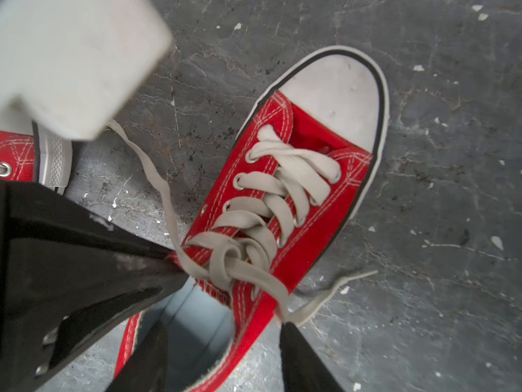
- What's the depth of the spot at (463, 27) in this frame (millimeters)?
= 196
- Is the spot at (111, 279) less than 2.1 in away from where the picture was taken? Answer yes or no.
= No.
